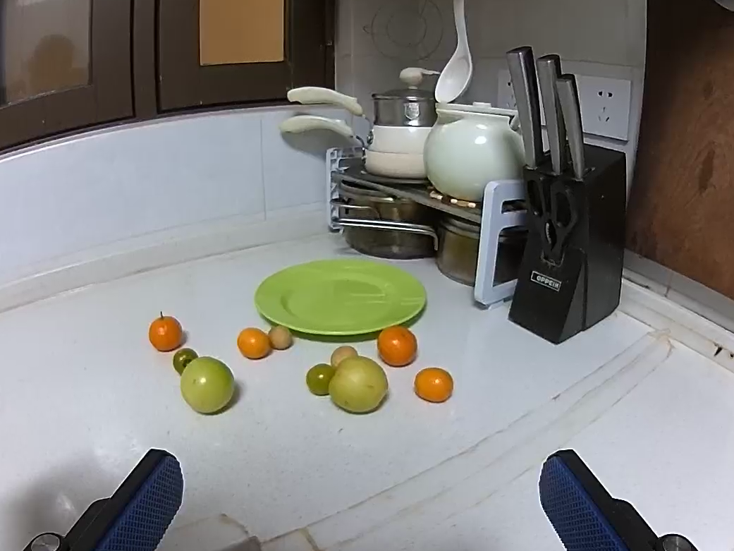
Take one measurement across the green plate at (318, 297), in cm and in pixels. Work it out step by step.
Actual size ≈ 21.8 cm
Opposite edges: (255, 298), (425, 298)
Size in the image = 425 - 255 = 170 px
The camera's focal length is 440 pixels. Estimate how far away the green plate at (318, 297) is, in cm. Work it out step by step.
Depth = focal length * actual size / size in the image = 440 * 21.8 / 170 = 56.4 cm
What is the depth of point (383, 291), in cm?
59.5
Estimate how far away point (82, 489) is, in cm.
28.2
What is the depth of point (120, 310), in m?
0.555
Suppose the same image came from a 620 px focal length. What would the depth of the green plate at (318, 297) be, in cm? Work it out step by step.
Depth = focal length * actual size / size in the image = 620 * 21.8 / 170 = 79.5 cm
